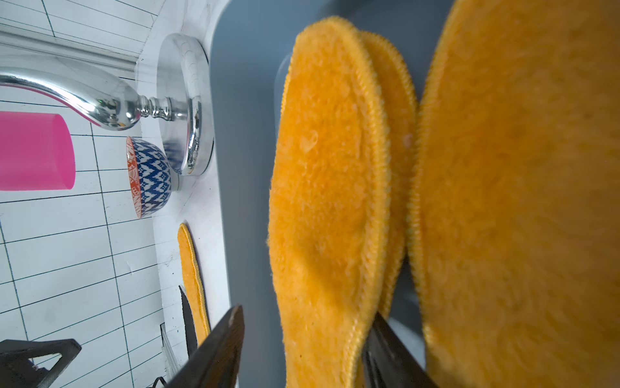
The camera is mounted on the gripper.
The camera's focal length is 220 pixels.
Are my fingertips within 50 cm of the patterned bowl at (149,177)? Answer yes or no.
yes

